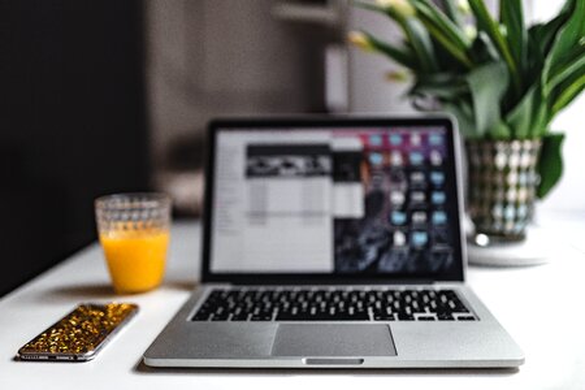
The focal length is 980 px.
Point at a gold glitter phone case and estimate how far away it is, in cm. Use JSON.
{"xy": [79, 333], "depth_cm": 94.7}
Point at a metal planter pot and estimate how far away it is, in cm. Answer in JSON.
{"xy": [502, 186], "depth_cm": 118.4}
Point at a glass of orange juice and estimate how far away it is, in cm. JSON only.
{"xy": [134, 238], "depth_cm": 107.2}
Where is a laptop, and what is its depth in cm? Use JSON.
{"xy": [333, 251], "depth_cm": 111.0}
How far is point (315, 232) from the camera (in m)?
1.12
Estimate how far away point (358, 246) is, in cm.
111.1
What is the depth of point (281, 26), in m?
1.46
